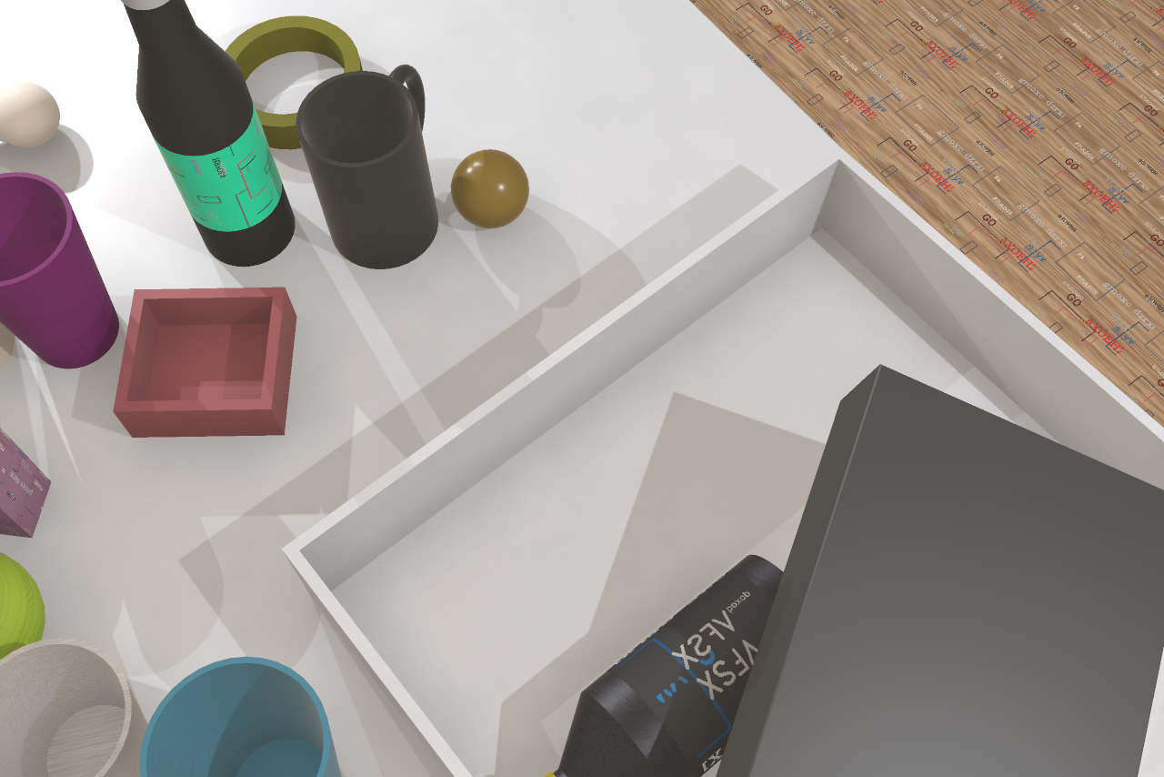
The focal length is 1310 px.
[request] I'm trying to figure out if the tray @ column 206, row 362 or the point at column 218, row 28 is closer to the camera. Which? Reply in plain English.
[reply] In the depth comparison of the tray @ column 206, row 362 and the point at column 218, row 28, the closer one is the tray @ column 206, row 362.
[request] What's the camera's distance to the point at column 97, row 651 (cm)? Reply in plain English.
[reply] From the viewpoint of this photo, the point at column 97, row 651 is 64.8 cm away.
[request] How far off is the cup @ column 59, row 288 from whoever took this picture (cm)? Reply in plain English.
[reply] The cup @ column 59, row 288 appears at a camera distance of 73.3 cm.
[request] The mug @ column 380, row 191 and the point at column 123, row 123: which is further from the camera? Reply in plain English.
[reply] From the camera's viewpoint, the farther of the mug @ column 380, row 191 and the point at column 123, row 123 is the point at column 123, row 123.
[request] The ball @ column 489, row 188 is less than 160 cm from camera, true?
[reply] yes
